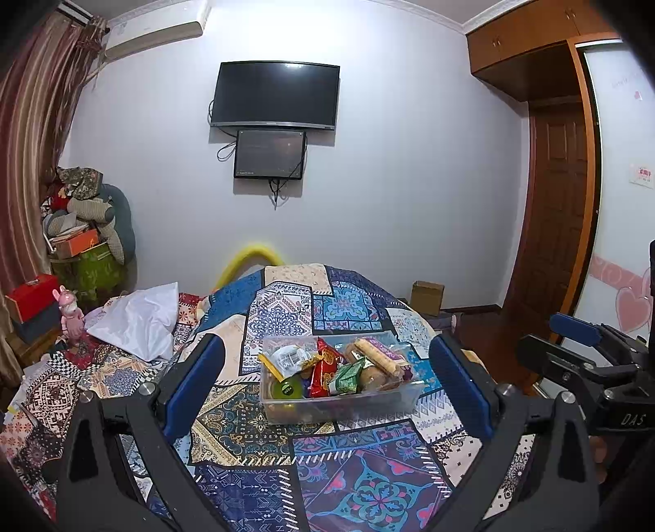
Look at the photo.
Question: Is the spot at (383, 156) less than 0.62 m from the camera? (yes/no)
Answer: No.

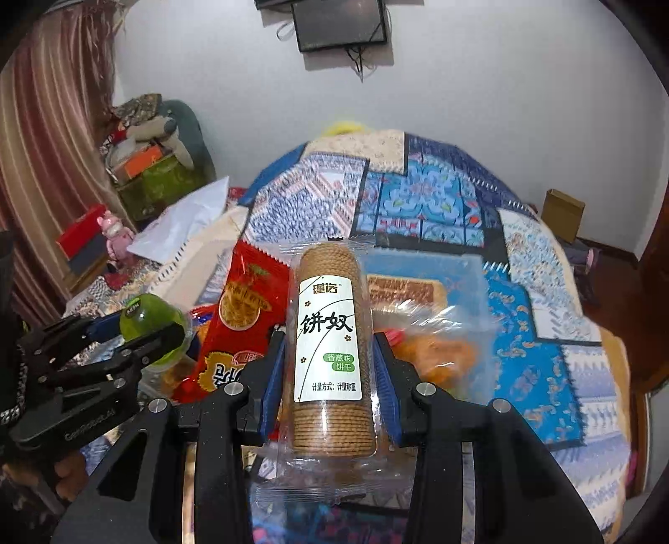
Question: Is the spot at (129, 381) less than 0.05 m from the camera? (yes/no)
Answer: No.

